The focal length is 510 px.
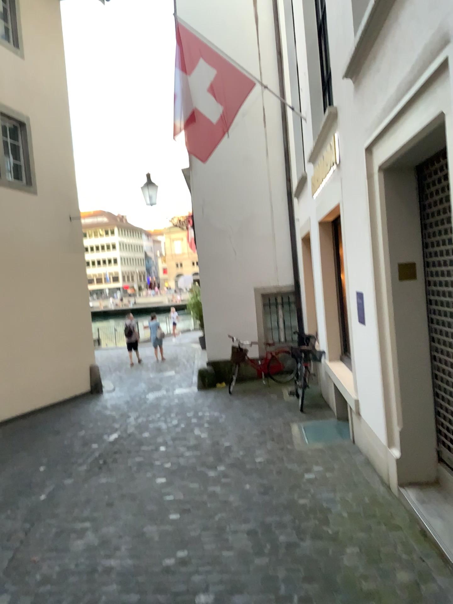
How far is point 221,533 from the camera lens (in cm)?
345

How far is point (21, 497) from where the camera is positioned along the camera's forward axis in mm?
4305

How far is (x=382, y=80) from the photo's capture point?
3.09m

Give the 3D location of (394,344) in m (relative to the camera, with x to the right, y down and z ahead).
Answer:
(1.25, 0.36, 3.75)

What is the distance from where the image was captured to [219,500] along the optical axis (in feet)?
13.1

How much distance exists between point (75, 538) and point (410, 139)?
347 cm

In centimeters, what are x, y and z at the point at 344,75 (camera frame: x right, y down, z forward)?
(94, -173, 398)

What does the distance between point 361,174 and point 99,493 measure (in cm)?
334

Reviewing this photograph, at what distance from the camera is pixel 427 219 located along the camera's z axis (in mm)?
3521

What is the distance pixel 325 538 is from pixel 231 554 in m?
0.61

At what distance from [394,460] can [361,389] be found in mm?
674

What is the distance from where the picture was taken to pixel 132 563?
126 inches

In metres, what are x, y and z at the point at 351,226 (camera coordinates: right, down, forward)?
(1.04, -0.57, 4.19)

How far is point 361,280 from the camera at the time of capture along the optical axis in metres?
4.02

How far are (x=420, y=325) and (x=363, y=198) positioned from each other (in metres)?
1.00

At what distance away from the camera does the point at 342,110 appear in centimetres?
435

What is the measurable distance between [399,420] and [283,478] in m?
1.24

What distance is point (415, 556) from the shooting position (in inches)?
112
